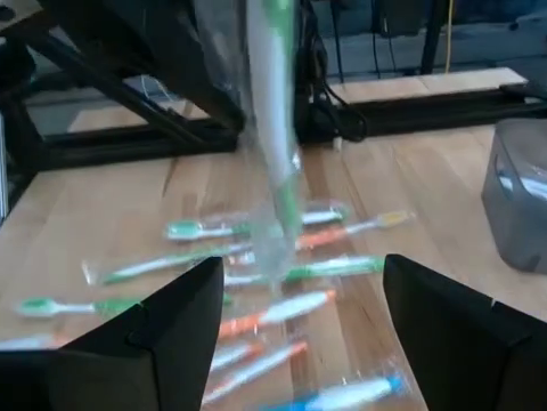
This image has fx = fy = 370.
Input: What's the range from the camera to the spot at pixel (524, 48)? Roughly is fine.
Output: The depth is 293 centimetres.
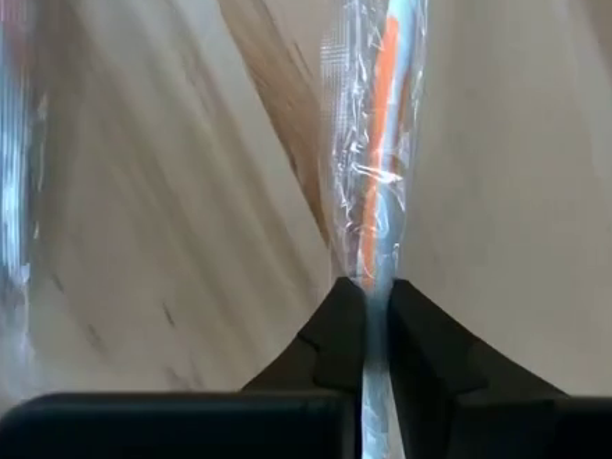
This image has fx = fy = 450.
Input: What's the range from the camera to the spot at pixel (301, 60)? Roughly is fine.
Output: The depth is 12 centimetres.
